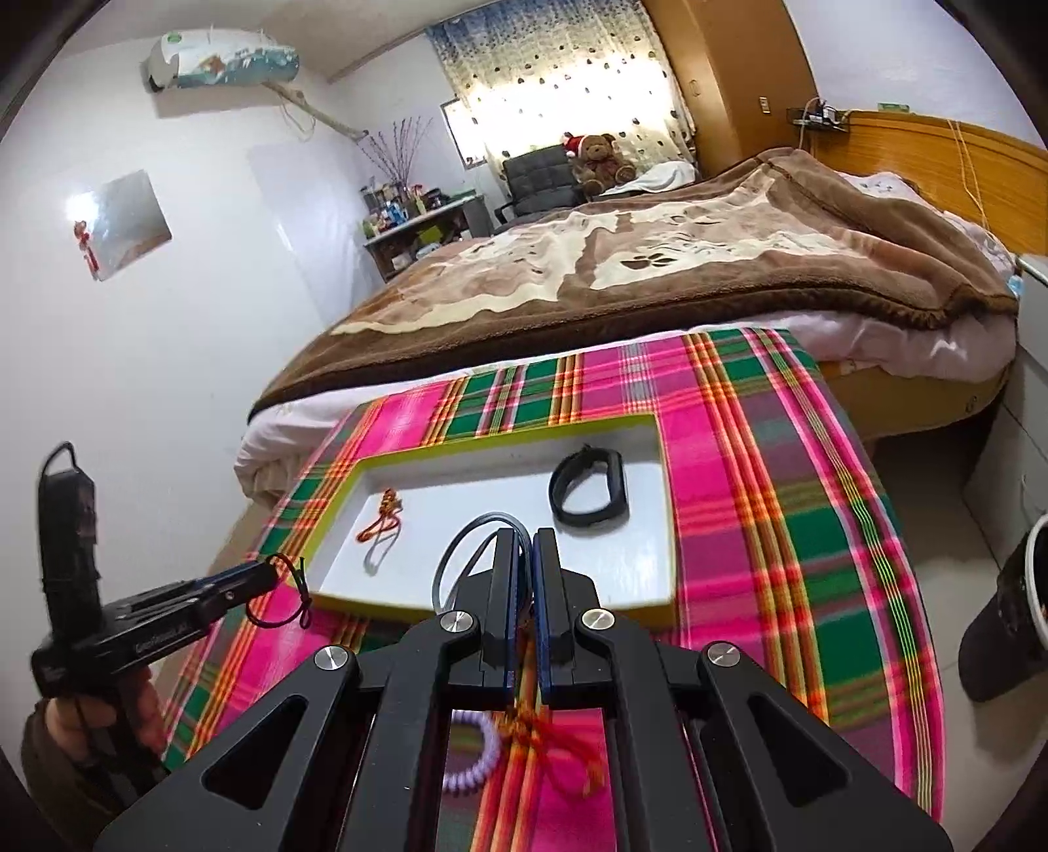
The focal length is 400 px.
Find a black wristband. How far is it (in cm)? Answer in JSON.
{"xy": [587, 457], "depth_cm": 29.7}
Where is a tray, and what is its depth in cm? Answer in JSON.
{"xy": [449, 484], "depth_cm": 34.5}
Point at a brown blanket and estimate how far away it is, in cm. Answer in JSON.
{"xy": [773, 234], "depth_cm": 76.8}
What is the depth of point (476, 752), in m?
0.165
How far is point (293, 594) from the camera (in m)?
0.298
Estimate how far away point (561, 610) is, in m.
0.082
